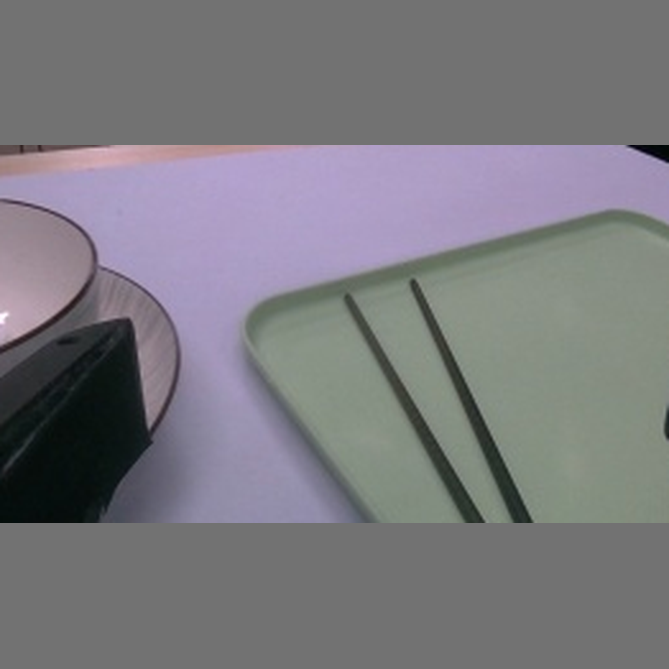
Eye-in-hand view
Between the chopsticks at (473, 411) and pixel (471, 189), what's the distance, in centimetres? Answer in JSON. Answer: {"answer_cm": 28.2}
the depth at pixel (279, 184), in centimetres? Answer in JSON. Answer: {"answer_cm": 45.0}
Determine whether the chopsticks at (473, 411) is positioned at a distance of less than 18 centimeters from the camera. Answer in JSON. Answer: {"answer": false}
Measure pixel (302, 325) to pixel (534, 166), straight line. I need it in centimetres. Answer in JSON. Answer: {"answer_cm": 37.4}
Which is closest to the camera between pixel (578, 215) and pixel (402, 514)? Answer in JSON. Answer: {"answer": "pixel (402, 514)"}
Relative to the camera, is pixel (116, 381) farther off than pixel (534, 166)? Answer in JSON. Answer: {"answer": false}
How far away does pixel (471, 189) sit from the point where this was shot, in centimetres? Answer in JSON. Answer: {"answer_cm": 48.7}
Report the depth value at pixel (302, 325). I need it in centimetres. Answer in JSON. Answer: {"answer_cm": 30.4}
